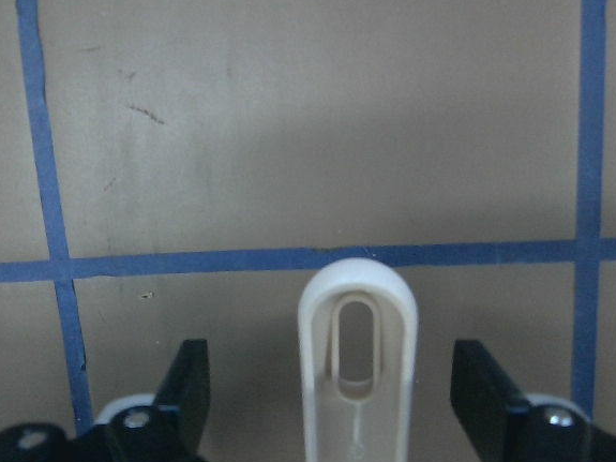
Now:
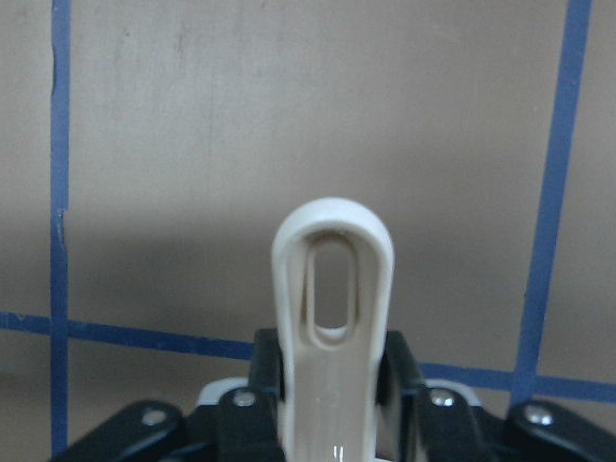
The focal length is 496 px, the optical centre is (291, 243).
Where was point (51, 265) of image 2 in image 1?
out of view
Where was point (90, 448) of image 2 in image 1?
on the gripper
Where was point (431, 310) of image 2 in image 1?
out of view
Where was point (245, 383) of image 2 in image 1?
on the gripper
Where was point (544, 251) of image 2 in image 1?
out of view
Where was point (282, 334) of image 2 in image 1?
moved
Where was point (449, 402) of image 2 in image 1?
on the gripper
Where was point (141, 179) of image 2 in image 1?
out of view
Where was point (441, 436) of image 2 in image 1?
on the gripper
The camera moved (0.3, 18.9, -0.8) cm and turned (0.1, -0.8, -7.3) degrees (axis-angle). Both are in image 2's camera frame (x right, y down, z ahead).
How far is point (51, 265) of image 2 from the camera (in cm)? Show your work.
In image 1: out of view, so can't triangulate
Depth ≈ 27.0 cm
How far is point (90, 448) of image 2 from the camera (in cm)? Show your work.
In image 1: it moves with the camera, so can't triangulate
Depth ≈ 9.2 cm
